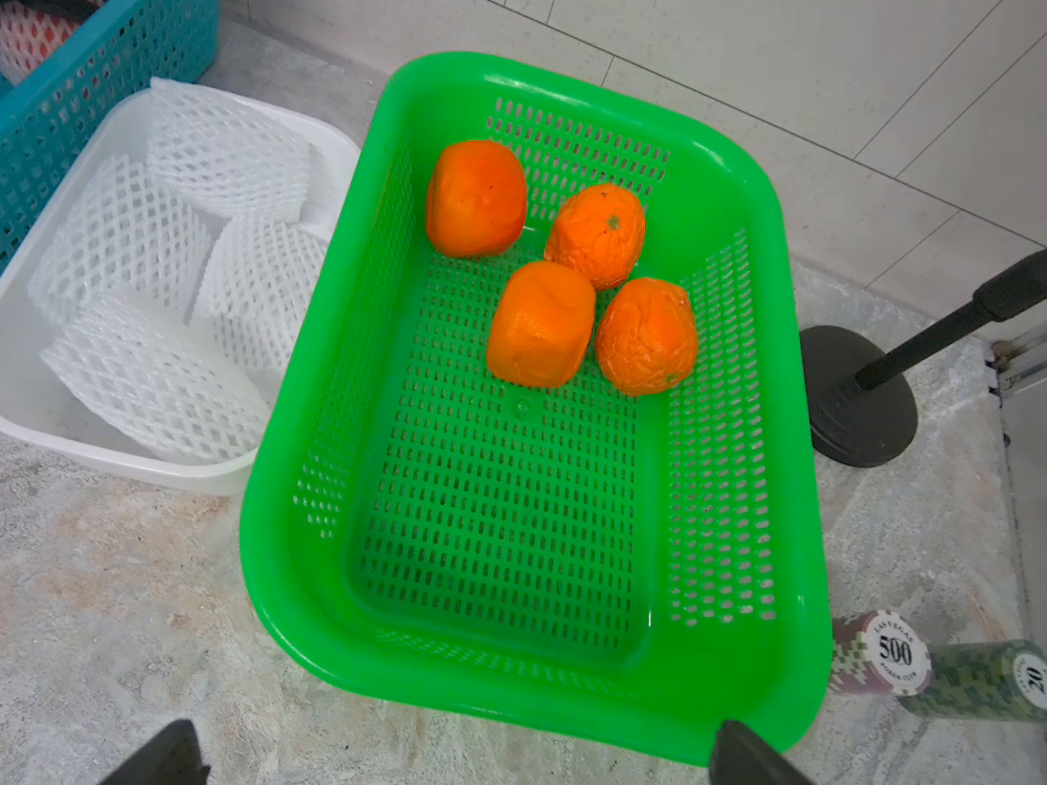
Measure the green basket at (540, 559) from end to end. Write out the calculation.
Physical size ≈ 26.9 cm
Edge pixels: (296, 347), (812, 456)
Size in the image = √((812 - 296)² + (456 - 347)²) = 527 px
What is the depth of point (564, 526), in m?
0.34
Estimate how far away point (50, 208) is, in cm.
28.5
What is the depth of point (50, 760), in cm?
25.2
